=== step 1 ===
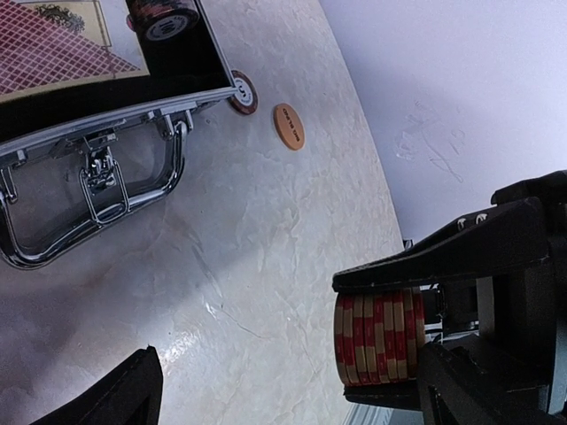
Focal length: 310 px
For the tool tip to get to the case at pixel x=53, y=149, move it 9.0 cm to the left, 6.7 cm up and 3.5 cm forward.
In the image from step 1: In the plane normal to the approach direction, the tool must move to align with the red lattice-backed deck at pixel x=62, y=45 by 9.4 cm to the left and 10.8 cm up.
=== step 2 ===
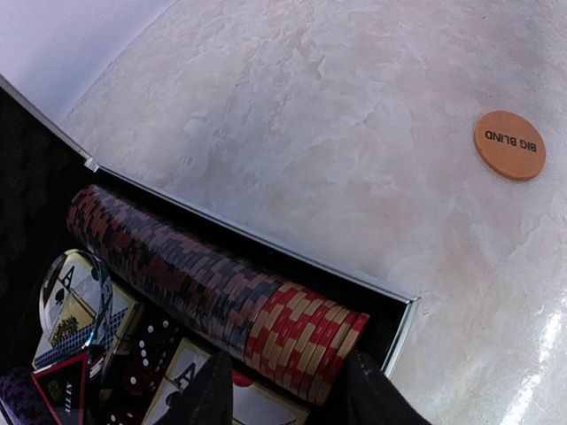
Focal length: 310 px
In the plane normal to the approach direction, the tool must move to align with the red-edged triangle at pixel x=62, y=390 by 12.2 cm to the left and 5.2 cm down.
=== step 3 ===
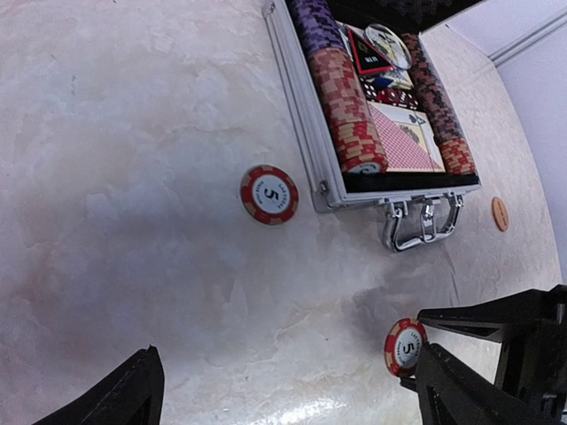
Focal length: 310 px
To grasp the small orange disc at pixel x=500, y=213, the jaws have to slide right.
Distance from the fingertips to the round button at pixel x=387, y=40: 31.7 cm.
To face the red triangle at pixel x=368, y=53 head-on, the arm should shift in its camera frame up.
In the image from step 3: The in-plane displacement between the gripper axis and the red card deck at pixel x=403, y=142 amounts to 10.1 cm to the right and 3.2 cm up.
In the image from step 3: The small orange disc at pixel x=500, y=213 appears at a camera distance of 36.4 cm.
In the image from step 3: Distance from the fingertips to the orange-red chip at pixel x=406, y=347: 11.3 cm.
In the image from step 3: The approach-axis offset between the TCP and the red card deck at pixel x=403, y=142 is 18.7 cm.
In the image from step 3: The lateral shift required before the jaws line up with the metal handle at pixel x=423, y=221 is 11.7 cm to the right.
